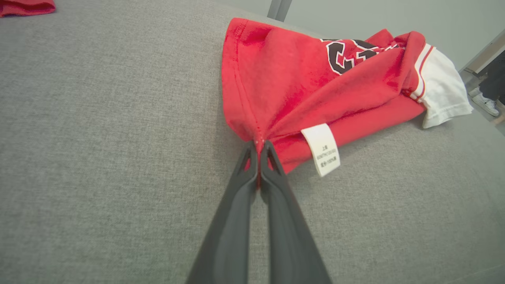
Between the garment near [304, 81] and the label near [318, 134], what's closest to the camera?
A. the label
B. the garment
A.
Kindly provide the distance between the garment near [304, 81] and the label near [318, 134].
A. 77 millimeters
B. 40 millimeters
A.
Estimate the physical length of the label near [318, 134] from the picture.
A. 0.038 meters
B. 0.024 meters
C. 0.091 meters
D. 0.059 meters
A.
